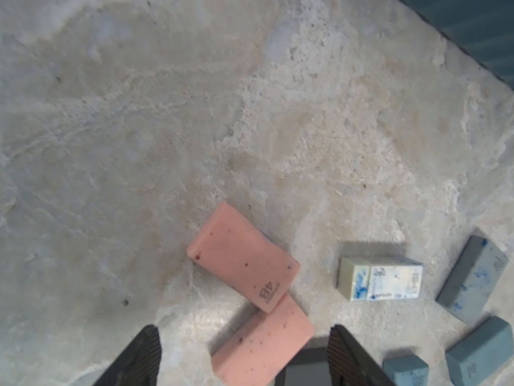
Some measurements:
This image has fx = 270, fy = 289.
1. If the image gets a direction arrow showing which way the white eraser at pixel (381, 278) must move to reach the gripper, does it point left or right?
left
2. Suppose the gripper picks items starting from the bottom of the frame and working up. Which of the white eraser at pixel (381, 278) or the pink eraser at pixel (261, 354) does it pick second?
the white eraser
3. Sweeping your gaze from the left side of the picture, which of the white eraser at pixel (381, 278) or the pink eraser at pixel (261, 354) would you notice earlier?
the pink eraser
4. If objects in the photo were listed from top to bottom, which of the white eraser at pixel (381, 278) or the pink eraser at pixel (261, 354) would come later?
the pink eraser
